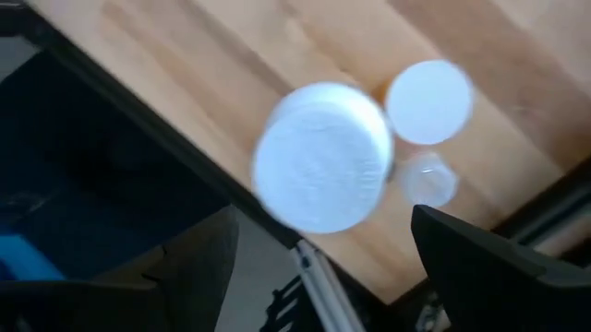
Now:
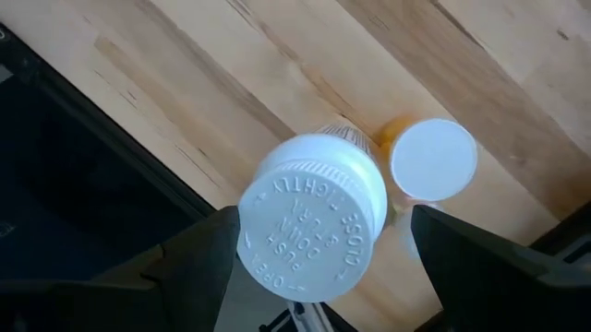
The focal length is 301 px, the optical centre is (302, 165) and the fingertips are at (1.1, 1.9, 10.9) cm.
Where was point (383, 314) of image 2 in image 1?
[386, 268]
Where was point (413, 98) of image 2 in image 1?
[413, 49]
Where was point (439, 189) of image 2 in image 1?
[435, 131]
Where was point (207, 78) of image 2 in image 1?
[210, 37]
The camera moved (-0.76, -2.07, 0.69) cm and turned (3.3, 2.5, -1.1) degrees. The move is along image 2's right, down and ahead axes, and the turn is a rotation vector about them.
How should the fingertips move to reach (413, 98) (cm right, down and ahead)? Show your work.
Match in image 1: (413, 49)
Lens distortion: small
Corrected for the turn = (413, 49) rotated by (-3.3, -2.5, 1.1) degrees = (398, 72)
Shift in y = 72 − 98 = -26 px
Pixels from centre = 72 − 165 = -93 px
Depth = (focal length × move down − pixels from centre × move ahead) ÷ shift = (301 × (-2.07) − (-93) × 0.69) ÷ (-26) = (-623.07 − (-64.17)) ÷ (-26) = -558.9 ÷ (-26) = 21.5 cm
Right of the camera = (x − centre x) × depth ÷ focal length = (413 − 302) × 21.5 ÷ 301 = 7.9 cm
Down from the camera = (y − centre y) × depth ÷ focal length = (98 − 165) × 21.5 ÷ 301 = -4.8 cm
From the fingertips = (right, down, depth) − fingertips = (7.9, -4.8, 21.5) − (1.1, 1.9, 10.9) = (6.8, -6.7, 10.6) cm
Would the fingertips close on that exact spot? no
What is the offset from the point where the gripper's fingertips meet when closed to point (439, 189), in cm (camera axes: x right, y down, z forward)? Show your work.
Match in image 1: (435, 131)
Lens distortion: small
Corrected for the turn = (435, 131) rotated by (-3.3, -2.5, 1.1) degrees = (419, 151)
Shift in y = 151 − 189 = -38 px
Pixels from centre = 151 − 165 = -14 px
Depth = (focal length × move down − pixels from centre × move ahead) ÷ shift = (301 × (-2.07) − (-14) × 0.69) ÷ (-38) = (-623.07 − (-9.66)) ÷ (-38) = -613.41 ÷ (-38) = 16.1 cm
Right of the camera = (x − centre x) × depth ÷ focal length = (439 − 302) × 16.1 ÷ 301 = 7.3 cm
Down from the camera = (y − centre y) × depth ÷ focal length = (189 − 165) × 16.1 ÷ 301 = 1.3 cm
From the fingertips = (right, down, depth) − fingertips = (7.3, 1.3, 16.1) − (1.1, 1.9, 10.9) = (6.2, -0.6, 5.2) cm
Would the fingertips close on that exact spot? no
